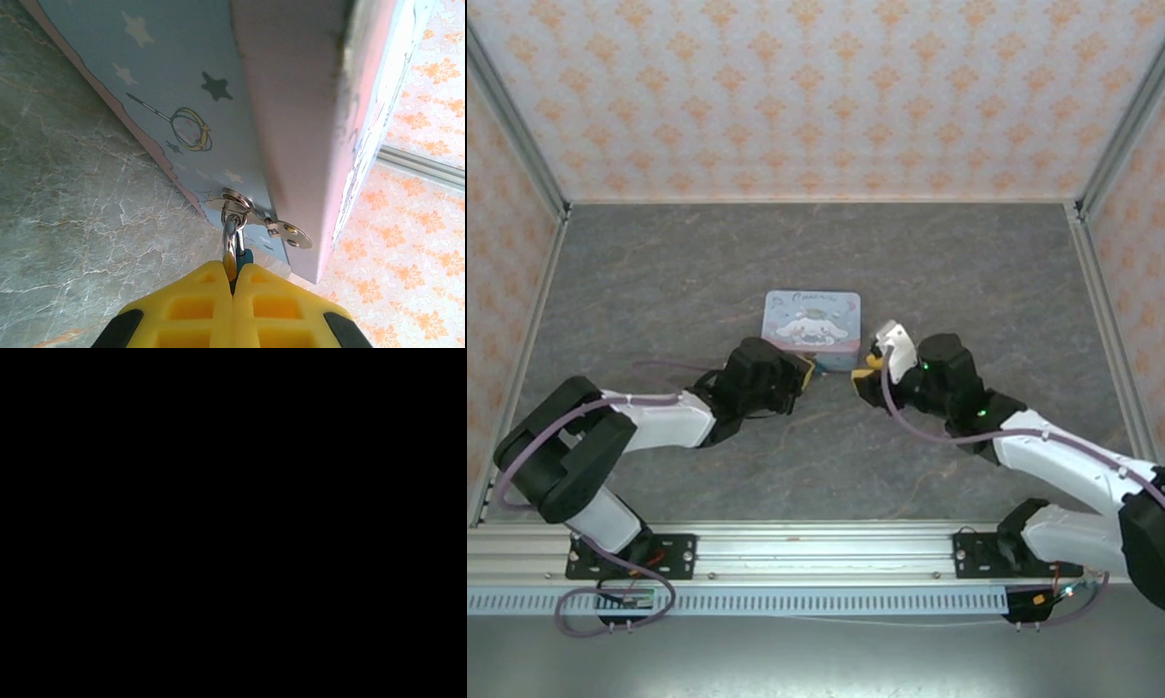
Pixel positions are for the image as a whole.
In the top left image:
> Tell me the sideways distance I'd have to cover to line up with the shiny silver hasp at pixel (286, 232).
Right by 0.019 meters.
